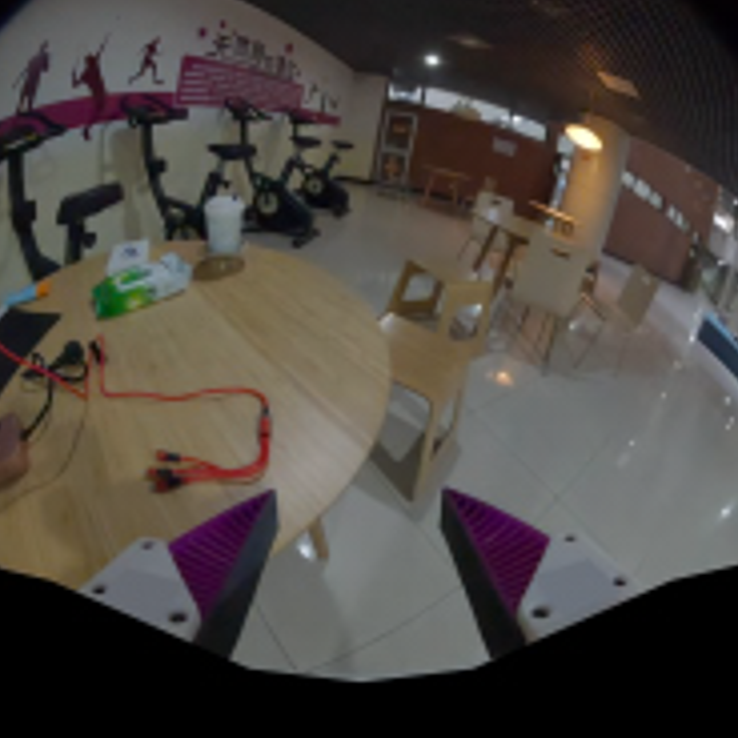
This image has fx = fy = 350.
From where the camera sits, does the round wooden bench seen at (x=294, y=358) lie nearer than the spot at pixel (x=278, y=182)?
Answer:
Yes.
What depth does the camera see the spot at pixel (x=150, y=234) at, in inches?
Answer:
90.7 inches.
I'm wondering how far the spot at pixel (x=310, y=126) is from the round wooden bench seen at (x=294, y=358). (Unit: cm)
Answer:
583.3 centimetres.
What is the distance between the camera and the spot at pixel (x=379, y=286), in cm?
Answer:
284.2 centimetres.
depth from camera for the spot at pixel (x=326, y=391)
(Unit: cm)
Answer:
45.6 centimetres.
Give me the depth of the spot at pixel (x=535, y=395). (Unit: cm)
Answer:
195.5 centimetres.
